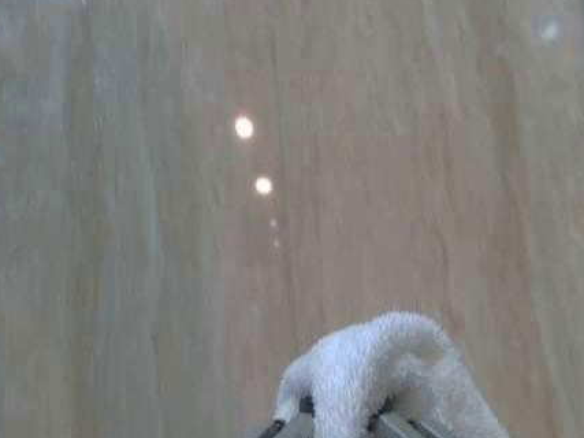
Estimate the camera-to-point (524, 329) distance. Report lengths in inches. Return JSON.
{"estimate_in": 11.2}
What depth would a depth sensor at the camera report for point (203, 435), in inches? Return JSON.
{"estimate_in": 11.3}
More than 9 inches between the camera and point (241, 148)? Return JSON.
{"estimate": true}
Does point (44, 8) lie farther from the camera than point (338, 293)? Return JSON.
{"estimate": true}
